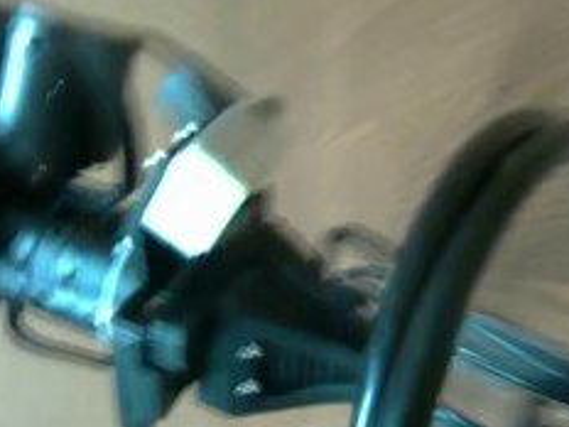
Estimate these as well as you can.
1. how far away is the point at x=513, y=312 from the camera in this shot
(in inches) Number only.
17.8
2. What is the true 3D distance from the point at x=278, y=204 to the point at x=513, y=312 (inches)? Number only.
17.7
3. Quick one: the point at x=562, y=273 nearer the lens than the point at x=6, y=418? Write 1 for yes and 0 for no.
1
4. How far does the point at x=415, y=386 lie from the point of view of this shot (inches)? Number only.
3.0
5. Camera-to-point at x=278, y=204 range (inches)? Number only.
34.4
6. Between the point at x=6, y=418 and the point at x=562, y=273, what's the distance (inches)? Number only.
30.7
